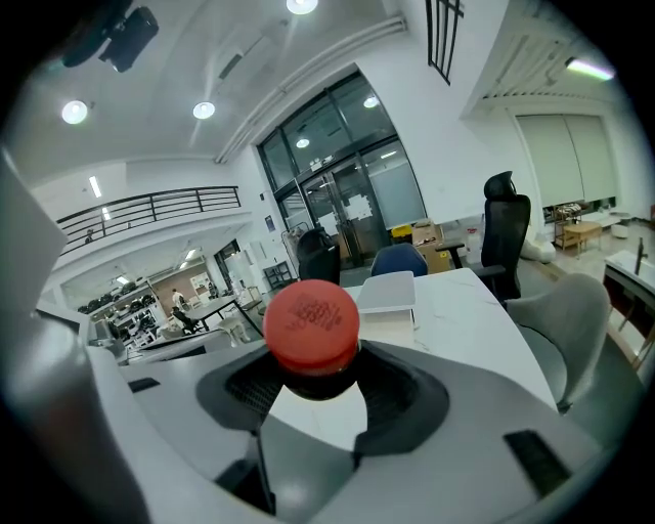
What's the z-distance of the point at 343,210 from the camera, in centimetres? 343.7 centimetres
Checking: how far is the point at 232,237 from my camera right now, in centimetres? 520.6 centimetres
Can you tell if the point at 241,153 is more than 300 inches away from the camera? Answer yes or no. no
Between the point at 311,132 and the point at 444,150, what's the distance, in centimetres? 300.4 centimetres
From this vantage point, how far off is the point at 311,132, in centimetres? 314.4 centimetres
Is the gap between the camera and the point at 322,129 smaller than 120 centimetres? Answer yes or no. no
